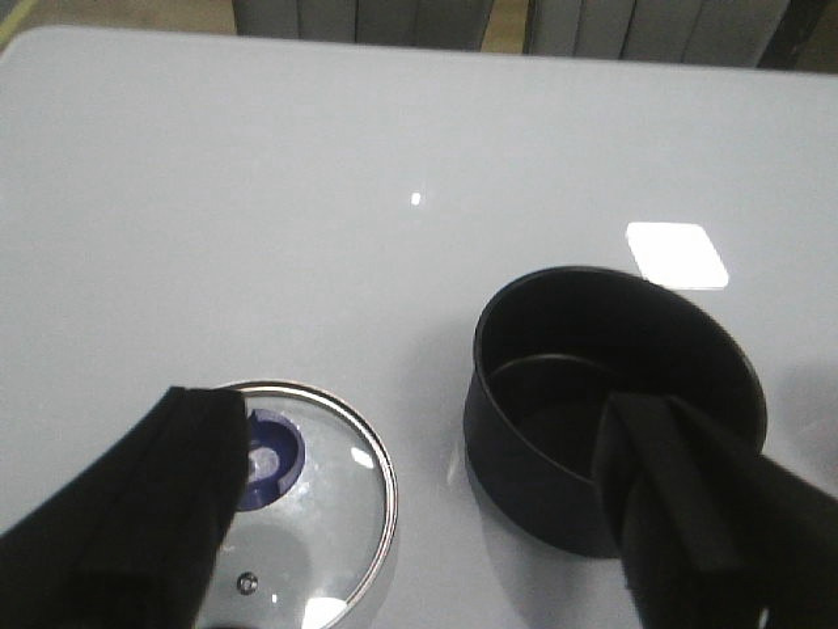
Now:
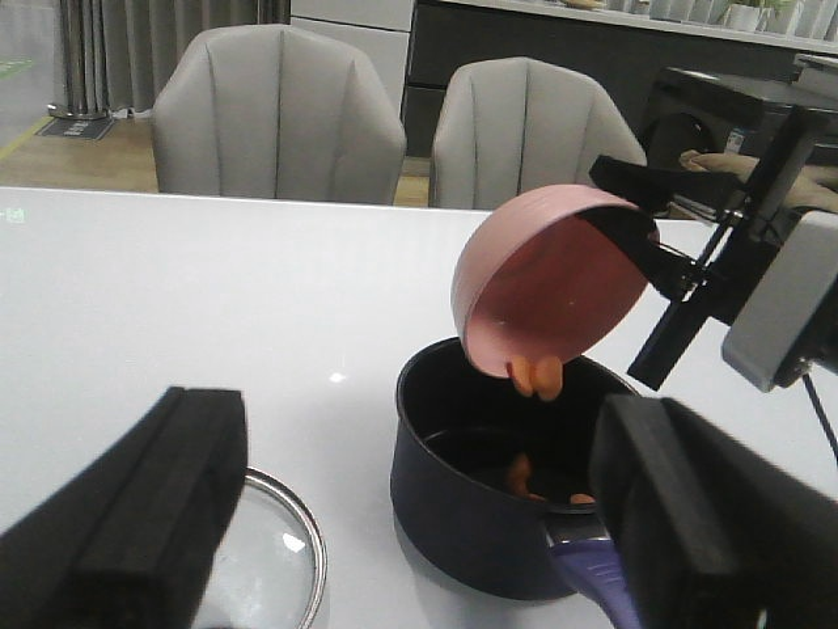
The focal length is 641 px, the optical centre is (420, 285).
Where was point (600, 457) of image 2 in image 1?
on the gripper
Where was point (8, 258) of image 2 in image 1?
[82, 123]
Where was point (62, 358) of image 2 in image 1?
[140, 248]
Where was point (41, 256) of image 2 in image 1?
[114, 120]
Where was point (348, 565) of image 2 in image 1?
[420, 503]
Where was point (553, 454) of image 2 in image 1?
[641, 393]
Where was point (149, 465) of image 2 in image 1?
on the gripper
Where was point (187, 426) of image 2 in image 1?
on the gripper
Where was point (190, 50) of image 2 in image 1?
out of view
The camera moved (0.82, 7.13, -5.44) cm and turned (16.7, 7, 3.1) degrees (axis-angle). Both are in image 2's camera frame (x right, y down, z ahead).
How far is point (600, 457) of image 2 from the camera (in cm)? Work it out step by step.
Same point in image 1: it moves with the camera, so can't triangulate
Depth ≈ 10.7 cm
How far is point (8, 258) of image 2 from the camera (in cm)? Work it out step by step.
Same point in image 1: (82, 123)
Lens distortion: small
Without the rotation = (82, 123) rotated by (-16.7, -7, -3.1) degrees = (-18, 330)
Parallax in y = 330 - 258 = 72 px
Pixels from centre = 330 - 285 = 45 px
Depth = (focal length × move down - pixels from centre × move ahead) / parallax = (641 × 7.13 - 45 × (-5.44)) / 72 = (4570.33 - (-244.8)) / 72 = 4815.13 / 72 = 66.9 cm
